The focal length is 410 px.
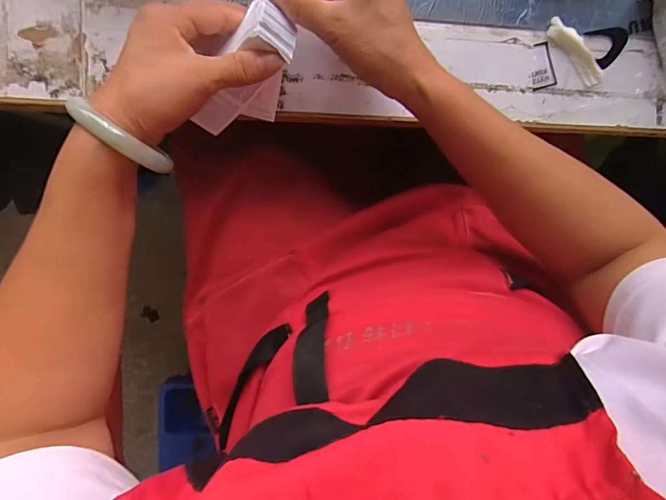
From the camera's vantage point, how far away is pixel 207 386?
43.3cm

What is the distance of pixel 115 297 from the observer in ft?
1.00

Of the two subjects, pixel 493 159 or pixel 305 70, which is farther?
pixel 305 70

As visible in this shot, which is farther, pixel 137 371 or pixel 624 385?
pixel 137 371

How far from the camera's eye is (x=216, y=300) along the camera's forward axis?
1.336 ft

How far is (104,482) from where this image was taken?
0.26 m

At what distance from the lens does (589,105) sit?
37.4 centimetres

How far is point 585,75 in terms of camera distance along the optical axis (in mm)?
370

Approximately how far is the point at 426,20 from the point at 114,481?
429 millimetres

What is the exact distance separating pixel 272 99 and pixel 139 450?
1.12 metres

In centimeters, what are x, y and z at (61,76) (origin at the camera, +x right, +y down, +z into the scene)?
(-22.4, -14.5, 35.1)

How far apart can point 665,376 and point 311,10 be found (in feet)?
0.99

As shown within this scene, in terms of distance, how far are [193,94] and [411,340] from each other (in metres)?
0.23

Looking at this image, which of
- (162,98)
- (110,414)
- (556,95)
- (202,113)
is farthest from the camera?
(110,414)

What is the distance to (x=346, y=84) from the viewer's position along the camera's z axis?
1.202 ft

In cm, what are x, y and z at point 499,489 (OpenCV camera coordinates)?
(7.3, 10.3, 17.6)

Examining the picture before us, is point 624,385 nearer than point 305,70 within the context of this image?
Yes

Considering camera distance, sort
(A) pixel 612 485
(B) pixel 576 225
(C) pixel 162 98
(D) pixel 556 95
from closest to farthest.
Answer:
(A) pixel 612 485 → (C) pixel 162 98 → (B) pixel 576 225 → (D) pixel 556 95

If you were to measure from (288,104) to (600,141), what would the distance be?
0.70m

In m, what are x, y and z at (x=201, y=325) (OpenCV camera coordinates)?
(-0.130, 0.074, 0.425)

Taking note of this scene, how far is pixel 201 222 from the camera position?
0.41 m

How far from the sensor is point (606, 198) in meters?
0.29

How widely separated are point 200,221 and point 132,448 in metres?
0.98
